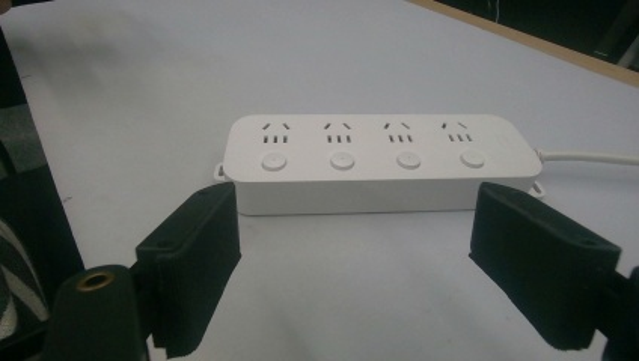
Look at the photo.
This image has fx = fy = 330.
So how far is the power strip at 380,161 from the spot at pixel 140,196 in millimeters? approximately 158 mm
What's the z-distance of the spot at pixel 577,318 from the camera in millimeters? approximately 68 mm
